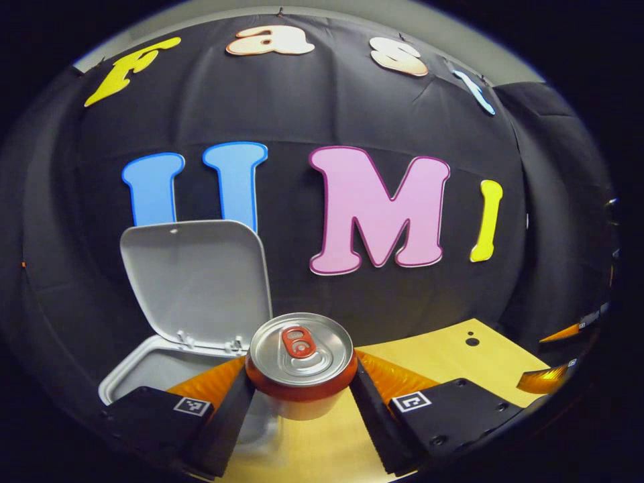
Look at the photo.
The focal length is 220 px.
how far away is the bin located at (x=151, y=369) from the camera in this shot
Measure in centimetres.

Roughly 18.2cm from the viewpoint.

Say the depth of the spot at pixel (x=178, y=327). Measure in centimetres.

It's roughly 23.0cm from the lens.

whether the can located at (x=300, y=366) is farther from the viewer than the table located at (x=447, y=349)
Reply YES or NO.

NO

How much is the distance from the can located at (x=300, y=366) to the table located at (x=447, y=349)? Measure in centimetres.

It's about 70.0cm.

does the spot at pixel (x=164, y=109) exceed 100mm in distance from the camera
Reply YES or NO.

YES

